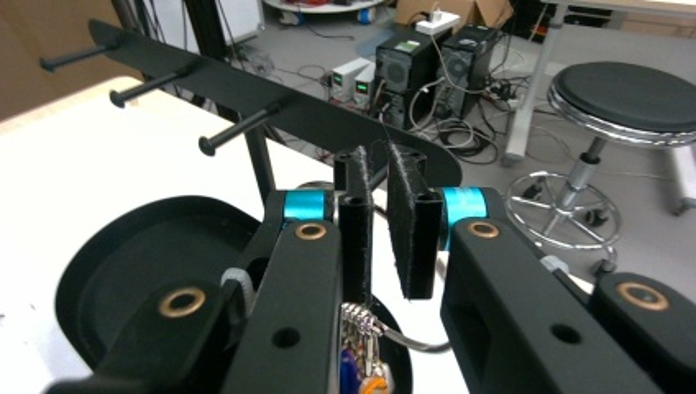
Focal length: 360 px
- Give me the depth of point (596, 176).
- 1.37 metres
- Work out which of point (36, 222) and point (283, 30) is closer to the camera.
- point (36, 222)
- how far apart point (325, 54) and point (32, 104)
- 1.48 metres
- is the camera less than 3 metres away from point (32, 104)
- yes
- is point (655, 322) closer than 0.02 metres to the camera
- no
